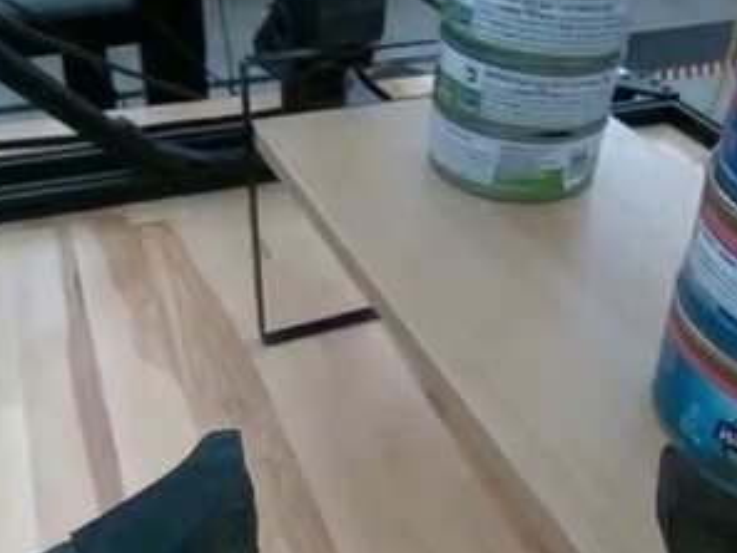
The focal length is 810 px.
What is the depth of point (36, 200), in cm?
61.4
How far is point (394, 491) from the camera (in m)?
0.424
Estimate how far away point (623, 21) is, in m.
0.334
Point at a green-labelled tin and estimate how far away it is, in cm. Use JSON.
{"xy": [499, 165], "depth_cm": 36.5}
